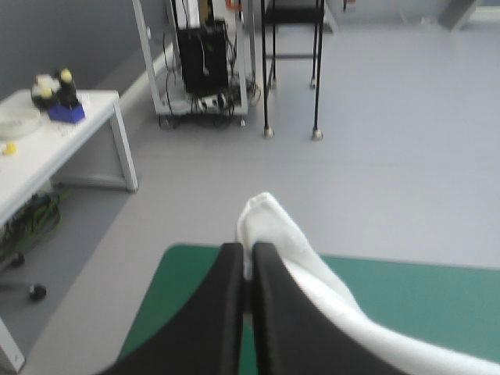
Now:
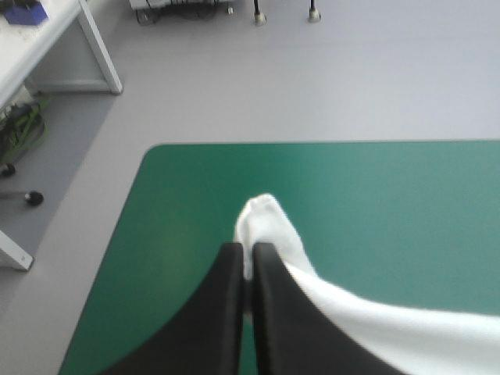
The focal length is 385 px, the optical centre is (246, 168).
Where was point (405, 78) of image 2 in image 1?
[400, 195]
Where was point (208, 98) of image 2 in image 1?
[217, 200]
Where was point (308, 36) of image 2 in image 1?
[311, 151]
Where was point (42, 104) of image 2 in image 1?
[62, 196]
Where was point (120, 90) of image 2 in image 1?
[136, 188]
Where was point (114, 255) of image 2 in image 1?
[131, 343]
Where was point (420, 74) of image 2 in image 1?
[414, 193]
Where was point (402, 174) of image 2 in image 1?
[387, 286]
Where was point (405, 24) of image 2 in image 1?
[399, 147]
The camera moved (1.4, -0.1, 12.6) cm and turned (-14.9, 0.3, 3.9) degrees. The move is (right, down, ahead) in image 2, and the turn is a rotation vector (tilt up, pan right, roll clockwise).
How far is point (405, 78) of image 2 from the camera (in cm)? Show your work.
Match in image 1: (400, 195)
Lens distortion: small
Corrected for the turn = (400, 195) rotated by (14.9, -0.3, -3.9) degrees = (399, 83)
Parallax in x = 399 - 405 = -6 px, too small to triangulate
Depth ≈ 210.8 cm
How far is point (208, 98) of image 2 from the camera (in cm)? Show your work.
Match in image 1: (217, 200)
Lens distortion: small
Corrected for the turn = (217, 200) rotated by (14.9, -0.3, -3.9) degrees = (213, 101)
Parallax in x = 213 - 208 = 5 px, too small to triangulate
Depth ≈ 221.7 cm
